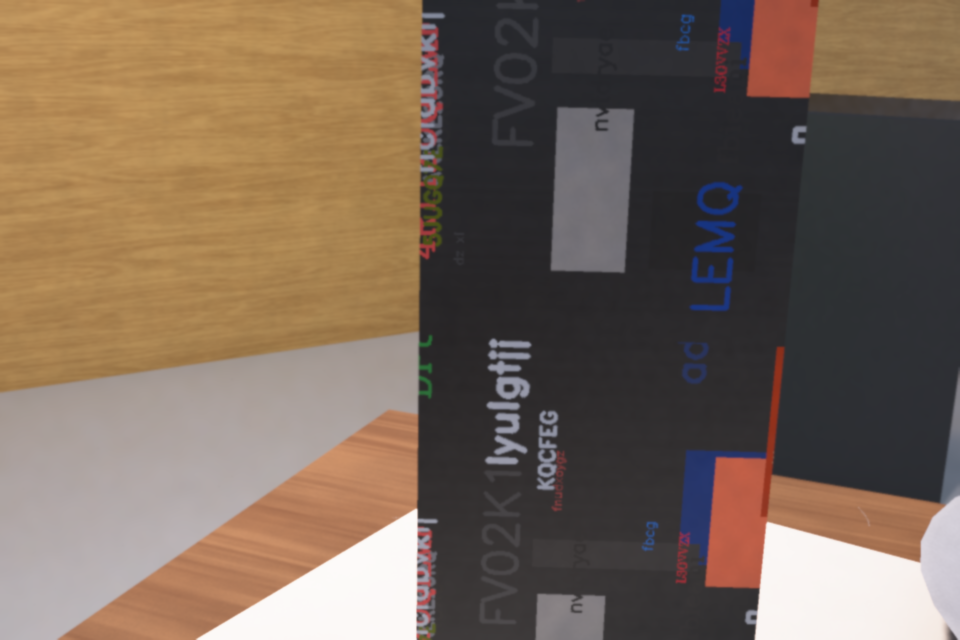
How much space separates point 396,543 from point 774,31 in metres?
0.227

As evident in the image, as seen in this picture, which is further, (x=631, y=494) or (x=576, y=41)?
(x=631, y=494)

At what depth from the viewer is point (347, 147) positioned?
297.7 centimetres

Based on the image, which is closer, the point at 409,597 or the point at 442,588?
the point at 442,588

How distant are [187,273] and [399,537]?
8.386ft

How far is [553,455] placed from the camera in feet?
0.741

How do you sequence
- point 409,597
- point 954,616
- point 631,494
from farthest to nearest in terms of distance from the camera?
point 409,597, point 954,616, point 631,494

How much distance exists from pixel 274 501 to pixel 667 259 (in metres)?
0.232

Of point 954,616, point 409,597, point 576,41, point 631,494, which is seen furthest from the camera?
point 409,597

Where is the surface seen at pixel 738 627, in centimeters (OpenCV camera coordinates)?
(5.2, 6.2, 23.5)

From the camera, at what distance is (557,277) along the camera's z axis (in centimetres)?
21.6

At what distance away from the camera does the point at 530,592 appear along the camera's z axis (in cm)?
23.4

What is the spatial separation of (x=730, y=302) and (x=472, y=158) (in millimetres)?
55

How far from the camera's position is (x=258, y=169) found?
2.866 meters

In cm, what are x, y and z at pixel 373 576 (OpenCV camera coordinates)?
(-3.3, 7.8, 35.6)

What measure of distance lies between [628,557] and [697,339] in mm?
47

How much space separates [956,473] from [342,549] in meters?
2.230

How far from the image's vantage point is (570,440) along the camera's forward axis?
0.738ft

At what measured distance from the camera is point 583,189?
0.694 feet

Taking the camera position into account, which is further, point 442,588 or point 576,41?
point 442,588

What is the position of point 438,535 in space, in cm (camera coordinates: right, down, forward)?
(-0.8, 4.3, 23.1)

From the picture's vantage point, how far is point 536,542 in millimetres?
231

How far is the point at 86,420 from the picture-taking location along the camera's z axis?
2518 mm
